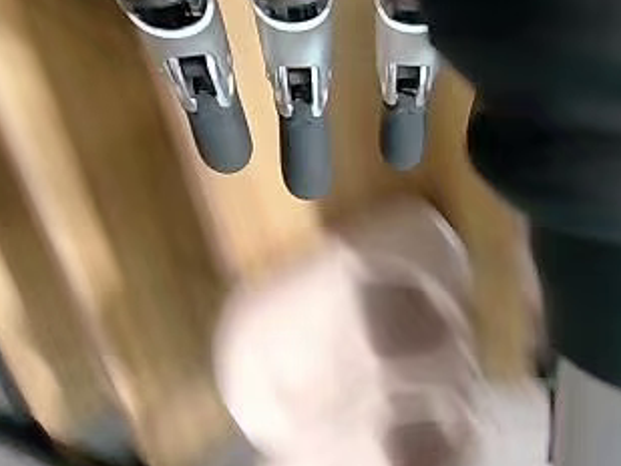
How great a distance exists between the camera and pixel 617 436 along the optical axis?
2.53 inches

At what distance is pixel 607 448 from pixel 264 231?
0.277 metres

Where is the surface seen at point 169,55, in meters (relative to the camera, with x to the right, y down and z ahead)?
(-0.032, -0.040, 0.145)

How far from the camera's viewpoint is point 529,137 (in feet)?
0.191

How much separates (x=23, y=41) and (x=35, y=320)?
0.285 meters

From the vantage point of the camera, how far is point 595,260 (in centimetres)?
5.8

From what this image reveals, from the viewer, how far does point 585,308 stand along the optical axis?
0.061m

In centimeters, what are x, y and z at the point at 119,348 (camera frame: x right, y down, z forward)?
(-13.8, 8.5, 44.7)

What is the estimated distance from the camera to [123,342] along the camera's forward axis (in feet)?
1.471

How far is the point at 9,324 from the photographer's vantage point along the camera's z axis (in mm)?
575

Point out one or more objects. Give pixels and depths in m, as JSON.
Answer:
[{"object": "pale slipper", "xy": [340, 382], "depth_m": 0.339}]

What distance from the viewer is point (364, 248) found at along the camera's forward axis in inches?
14.42

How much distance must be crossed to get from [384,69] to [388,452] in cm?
29.9

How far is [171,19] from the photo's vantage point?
0.445ft
